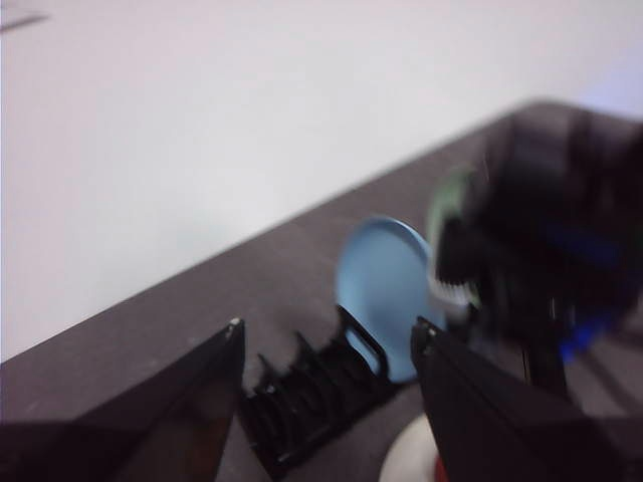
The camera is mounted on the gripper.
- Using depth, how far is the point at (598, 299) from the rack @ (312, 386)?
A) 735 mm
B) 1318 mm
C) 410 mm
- C
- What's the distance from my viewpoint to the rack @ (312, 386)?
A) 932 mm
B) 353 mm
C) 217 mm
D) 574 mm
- D
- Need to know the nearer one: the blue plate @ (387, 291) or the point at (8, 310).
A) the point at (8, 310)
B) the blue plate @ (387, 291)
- B
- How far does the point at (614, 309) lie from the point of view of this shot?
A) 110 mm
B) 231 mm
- B
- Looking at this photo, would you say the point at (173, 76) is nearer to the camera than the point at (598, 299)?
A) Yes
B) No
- B
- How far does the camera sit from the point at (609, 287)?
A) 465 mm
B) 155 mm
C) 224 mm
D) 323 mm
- C
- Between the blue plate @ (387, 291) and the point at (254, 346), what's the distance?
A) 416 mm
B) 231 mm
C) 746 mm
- B
